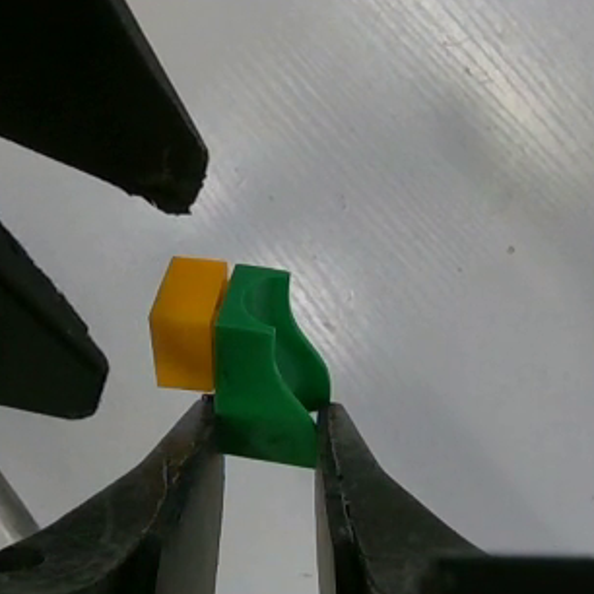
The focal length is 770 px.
please estimate depth for the green lego located at (270,371)
1. 0.064 meters
2. 0.235 meters
3. 0.123 meters
=> 3
How much is the width of the orange-yellow lego located at (193,288)?
=> 0.010 meters
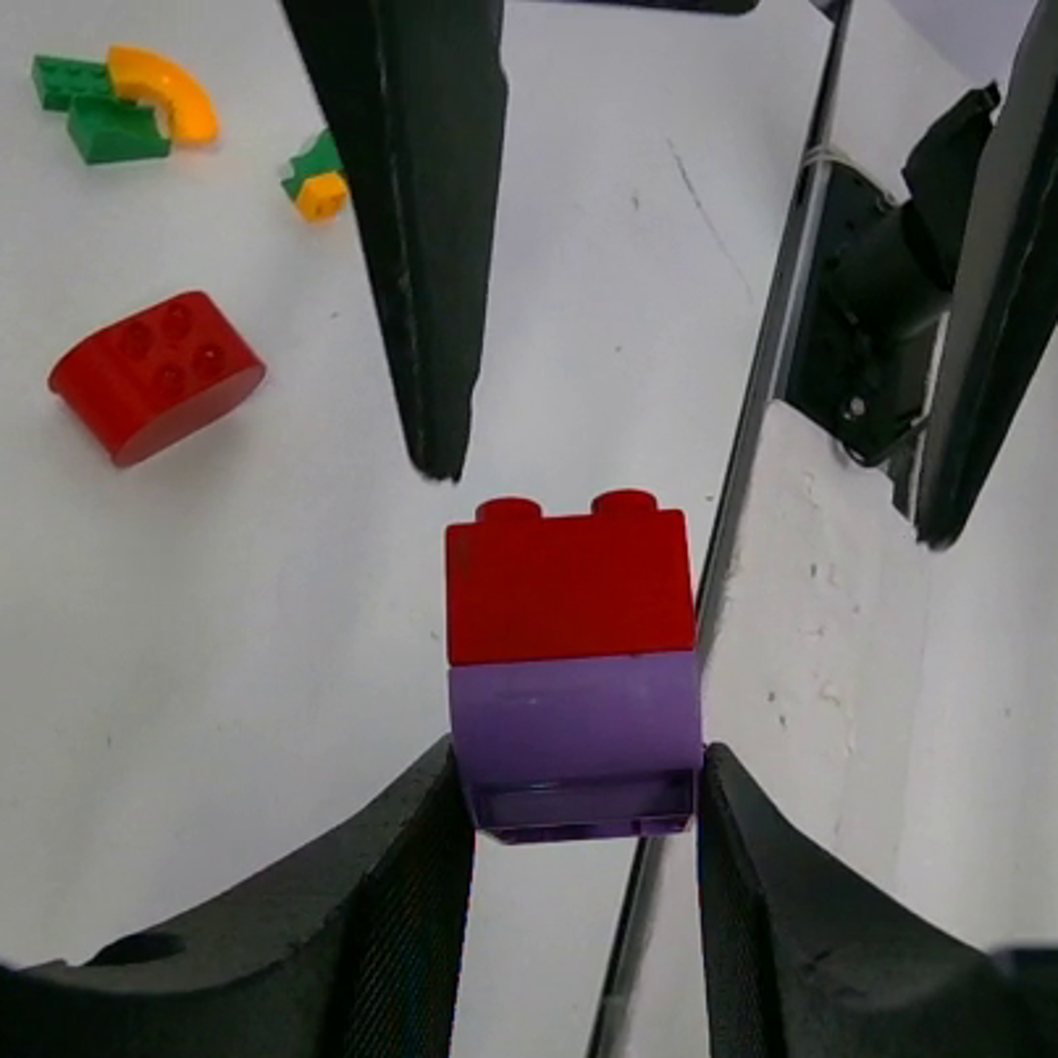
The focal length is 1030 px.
please estimate depth for the small purple brick located at (573,749)
1. 0.128 meters
2. 0.071 meters
=> 1
How much is the width of the small purple brick located at (573,749)?
1. 0.015 meters
2. 0.007 meters
3. 0.061 meters
4. 0.030 meters
=> 4
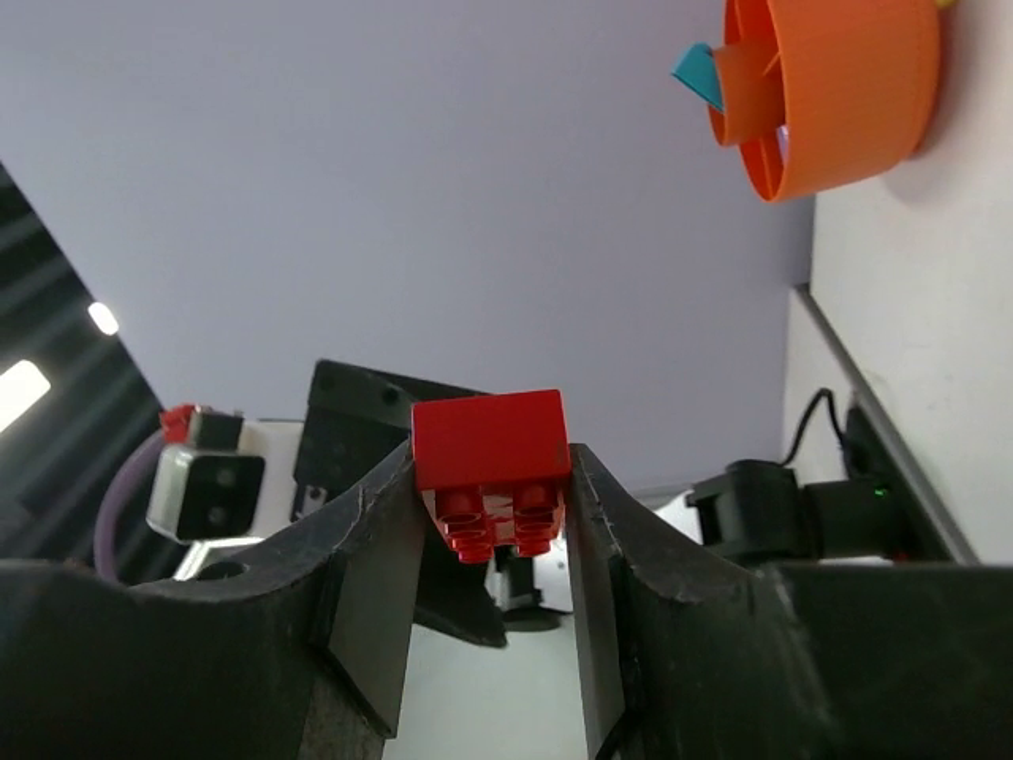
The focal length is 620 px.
please estimate depth for the red lego located at (494,466)
1. 0.211 meters
2. 0.122 meters
=> 2
How much is the width of the red lego located at (494,466)?
1. 0.008 meters
2. 0.004 meters
3. 0.016 meters
4. 0.030 meters
=> 4
